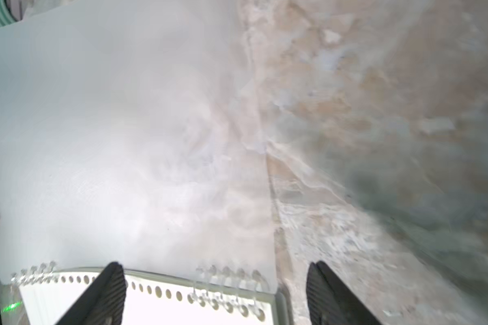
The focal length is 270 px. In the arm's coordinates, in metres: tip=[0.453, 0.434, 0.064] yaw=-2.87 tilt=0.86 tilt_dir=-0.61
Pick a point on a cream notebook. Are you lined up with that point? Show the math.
Cream notebook: pixel (200, 323)
Spot straight below the gripper: (272, 245)
Gap right in the image ≈ -0.046 m
Gap up in the image ≈ -0.047 m
Image right, in the arm's axes = (cos(yaw), sin(yaw)) = (cos(-2.87), sin(-2.87)) = (-0.963, -0.268)
Image up, in the arm's axes = (-sin(yaw), cos(yaw)) = (0.268, -0.963)
Move = gap right * image right + gap up * image up = -0.046 * (-0.963, -0.268) + (-0.047) * (0.268, -0.963) = (0.032, 0.058) m
Goal = tip + move = (0.453, 0.434) + (0.032, 0.058) = (0.485, 0.492) m
Distance to move = sqrt(0.032^2 + 0.058^2) = 0.066 m
Lined up (within 0.02 m)? 0.066 >= 0.02, so no
